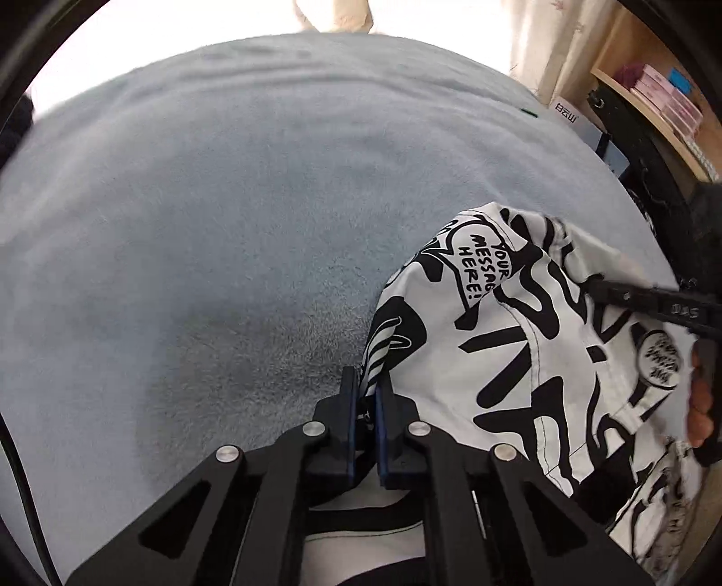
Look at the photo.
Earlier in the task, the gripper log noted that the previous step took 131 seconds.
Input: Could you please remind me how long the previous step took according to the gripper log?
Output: The gripper log noted that the previous step took 131 seconds.
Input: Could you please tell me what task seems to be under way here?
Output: Two grippers seem to be handling a piece of fabric on a soft surface, perhaps to fold or spread it out.
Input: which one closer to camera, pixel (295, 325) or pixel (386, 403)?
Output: Pixel (386, 403).
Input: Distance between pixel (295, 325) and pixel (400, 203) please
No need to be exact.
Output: 11 centimetres.
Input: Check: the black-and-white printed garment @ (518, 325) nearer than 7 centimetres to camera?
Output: Nope.
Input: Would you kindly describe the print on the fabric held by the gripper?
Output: It has bold black lettering and cartoon-like shapes on white, including a speech bubble that reads "YOUR MESSAGE HERE!".
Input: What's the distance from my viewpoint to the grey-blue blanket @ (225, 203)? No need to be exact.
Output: 16 centimetres.
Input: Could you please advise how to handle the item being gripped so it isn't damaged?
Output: Hold it firmly by the edges and move it slowly, without pulling hard enough to stretch the cloth or strain its seams.
